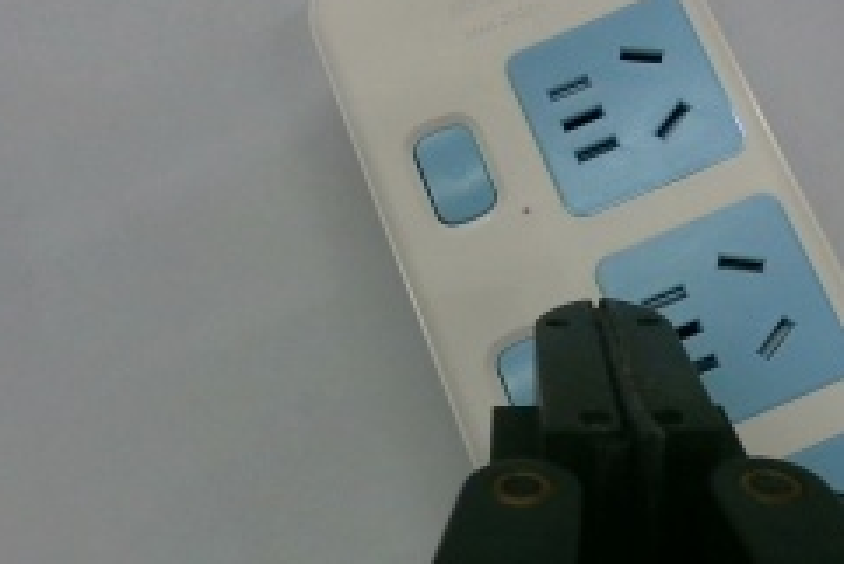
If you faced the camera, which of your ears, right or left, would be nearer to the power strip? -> left
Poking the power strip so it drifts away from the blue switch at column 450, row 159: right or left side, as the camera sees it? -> left
